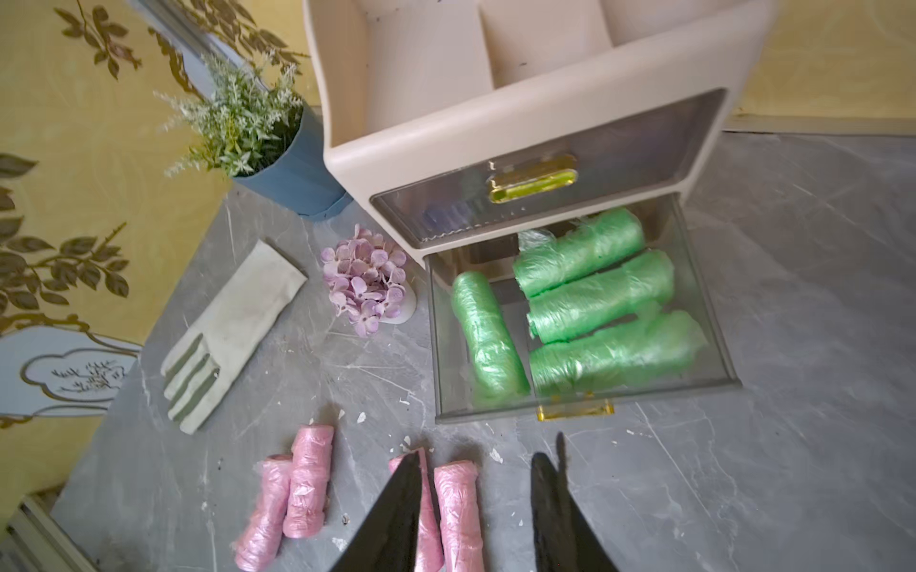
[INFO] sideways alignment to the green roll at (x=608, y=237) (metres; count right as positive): 0.10
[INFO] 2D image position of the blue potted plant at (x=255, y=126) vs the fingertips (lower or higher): higher
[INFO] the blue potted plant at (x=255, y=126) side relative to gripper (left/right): left
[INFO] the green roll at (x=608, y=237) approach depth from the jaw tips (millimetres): 173
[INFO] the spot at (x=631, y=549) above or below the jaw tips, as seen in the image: below
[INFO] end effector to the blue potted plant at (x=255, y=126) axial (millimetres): 329
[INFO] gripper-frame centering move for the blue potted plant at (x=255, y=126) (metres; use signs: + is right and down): (-0.24, -0.08)
